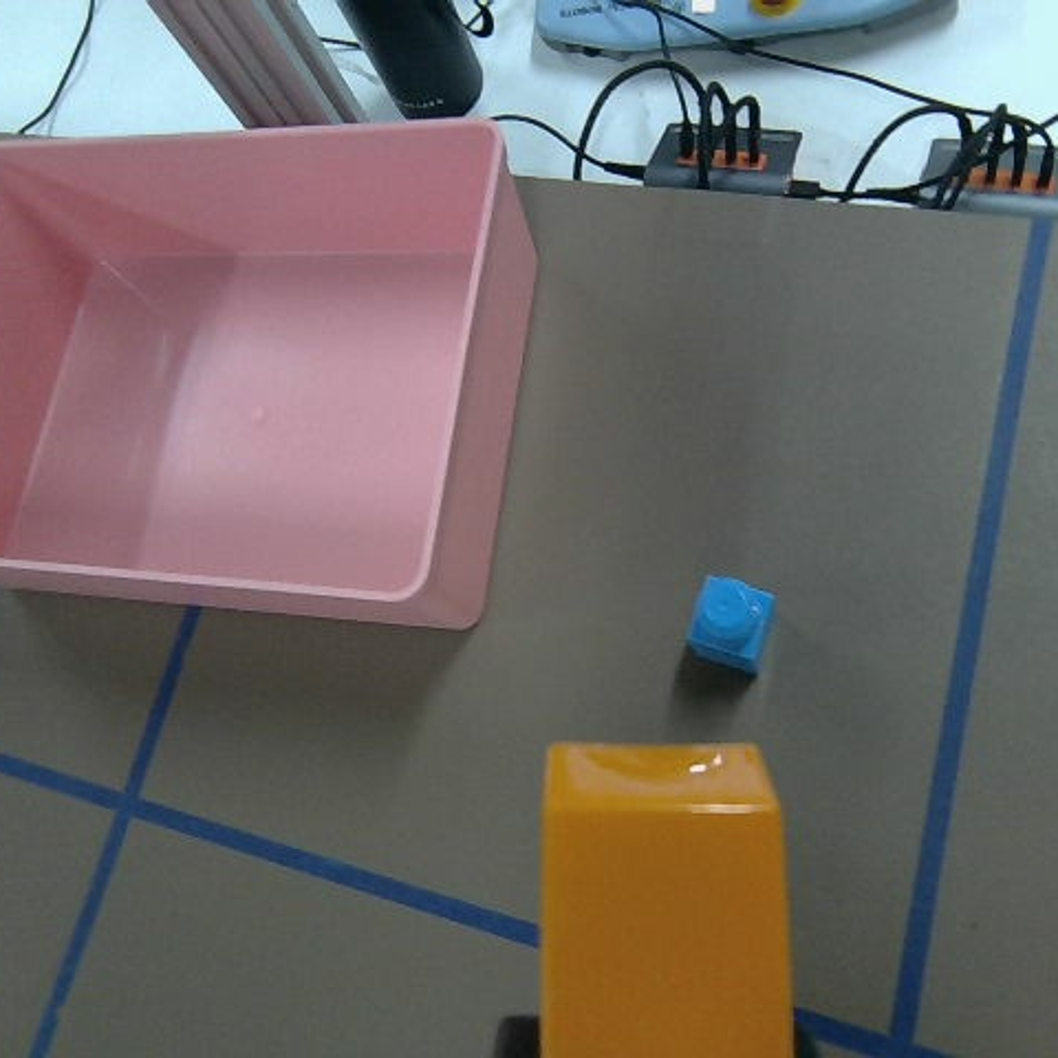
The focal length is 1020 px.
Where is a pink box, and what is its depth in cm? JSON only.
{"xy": [208, 369], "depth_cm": 61.0}
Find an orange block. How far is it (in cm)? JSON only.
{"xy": [713, 968], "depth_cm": 13.6}
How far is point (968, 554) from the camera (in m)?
0.476
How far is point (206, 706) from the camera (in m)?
0.543
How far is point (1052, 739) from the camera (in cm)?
44.3
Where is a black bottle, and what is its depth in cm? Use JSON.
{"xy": [419, 49], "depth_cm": 69.9}
